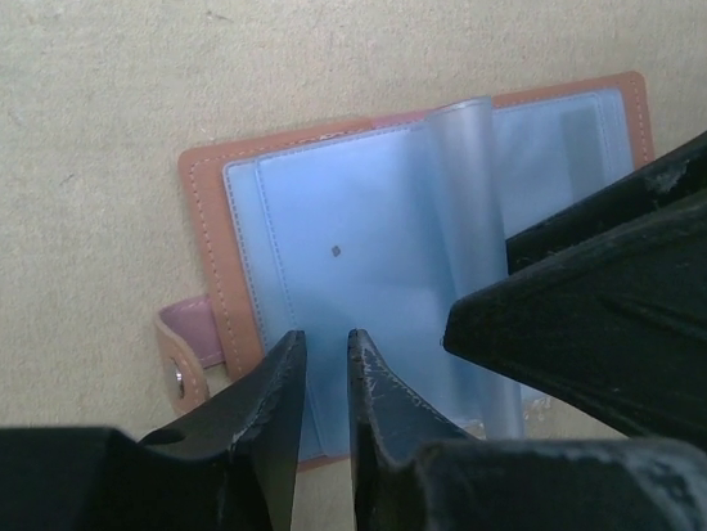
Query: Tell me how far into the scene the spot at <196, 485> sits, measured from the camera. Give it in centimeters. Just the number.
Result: 4.5
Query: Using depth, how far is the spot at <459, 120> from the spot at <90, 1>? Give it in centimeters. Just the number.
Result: 10.9
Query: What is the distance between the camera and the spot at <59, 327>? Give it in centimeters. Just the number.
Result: 14.2
